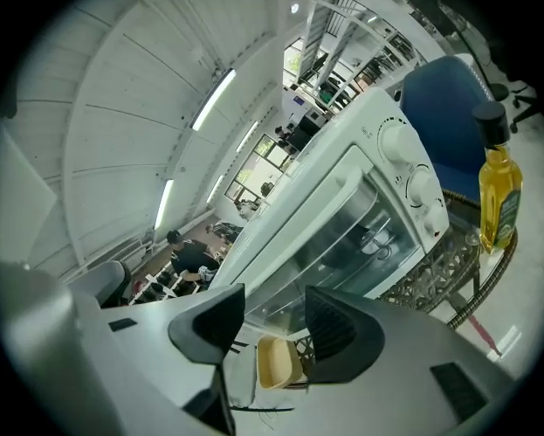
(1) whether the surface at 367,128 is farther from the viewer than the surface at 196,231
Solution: No
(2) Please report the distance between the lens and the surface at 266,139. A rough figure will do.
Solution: 3.8 meters
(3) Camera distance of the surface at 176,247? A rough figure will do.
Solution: 1.5 meters
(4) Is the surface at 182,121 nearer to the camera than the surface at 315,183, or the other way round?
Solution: The surface at 315,183
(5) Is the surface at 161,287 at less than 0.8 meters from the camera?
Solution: No
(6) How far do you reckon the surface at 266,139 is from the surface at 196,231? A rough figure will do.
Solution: 3.8 meters
